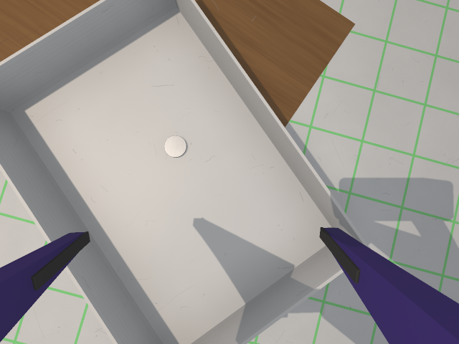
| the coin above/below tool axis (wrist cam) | Up: 27 mm. |
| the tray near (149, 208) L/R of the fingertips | Left. |
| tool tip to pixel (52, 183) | 154 mm. |
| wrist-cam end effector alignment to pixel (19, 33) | Left: 170 mm, then up: 122 mm. |
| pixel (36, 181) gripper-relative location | Left: 131 mm, then up: 5 mm, then forward: 69 mm. |
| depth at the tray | 184 mm. |
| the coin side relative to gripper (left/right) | Left. |
